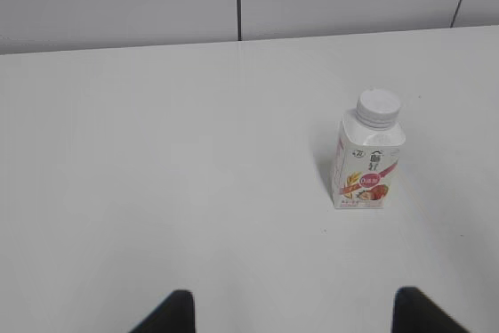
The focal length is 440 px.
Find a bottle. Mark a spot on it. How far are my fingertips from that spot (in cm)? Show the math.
Where the fingertips would meet: pixel (294, 321), depth: about 12.0 cm
Bottle: pixel (366, 157), depth: about 39.3 cm
Forward = object depth - fingertip depth = 39.3 - 12.0 = 27.3 cm
Right of the fingertips: about 7.1 cm
Down from the fingertips: about -6.7 cm
Straight-line distance = sqrt(forward^2 + right^2 + down^2) = sqrt(27.3^2 + 7.1^2 + (-6.7)^2) = 29.0 cm
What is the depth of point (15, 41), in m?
0.64
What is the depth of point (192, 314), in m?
0.12
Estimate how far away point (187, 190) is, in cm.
46.9
